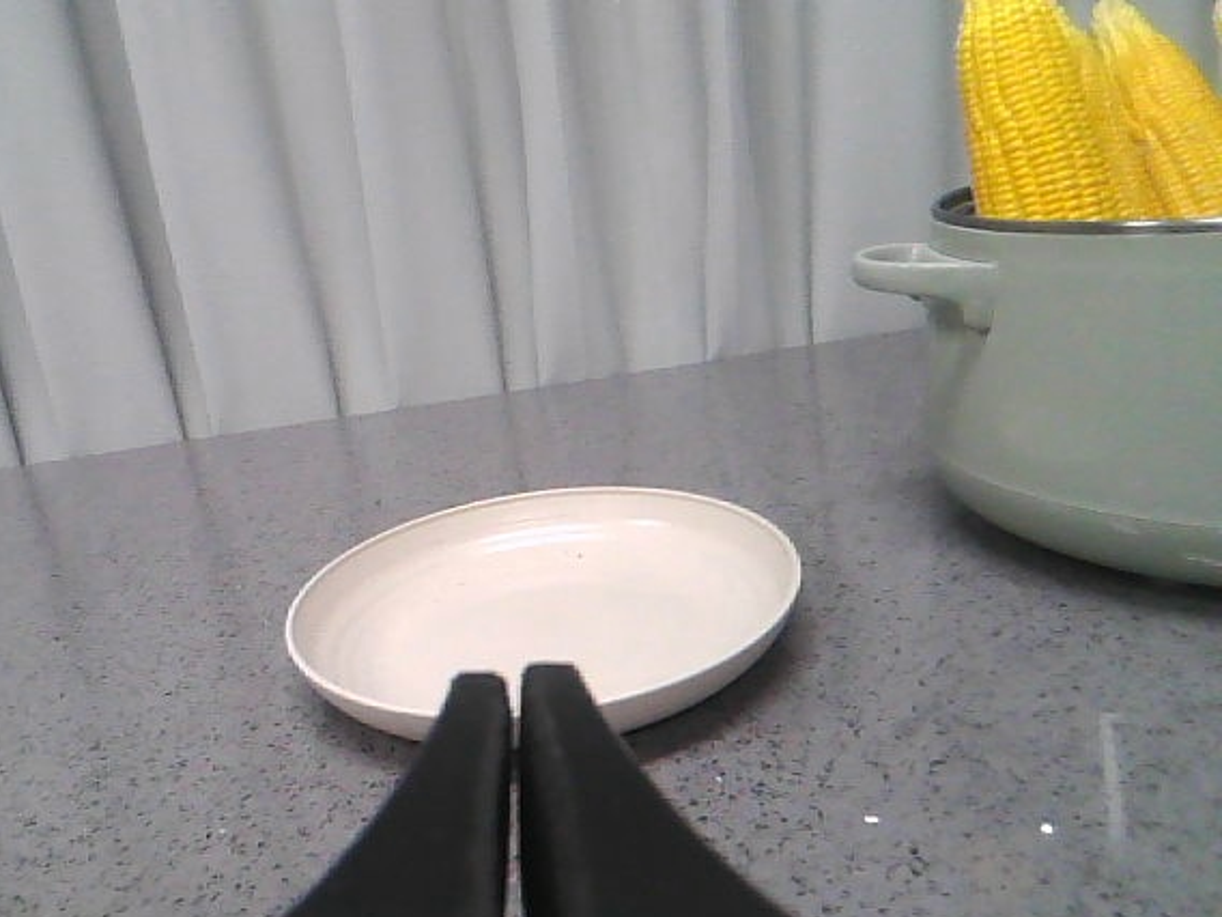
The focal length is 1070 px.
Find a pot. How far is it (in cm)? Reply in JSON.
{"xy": [1076, 332], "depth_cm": 36.9}
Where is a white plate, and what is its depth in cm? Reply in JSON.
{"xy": [655, 590], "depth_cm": 44.0}
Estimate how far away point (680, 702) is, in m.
0.343
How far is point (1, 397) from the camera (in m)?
0.821
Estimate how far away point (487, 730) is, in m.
0.100
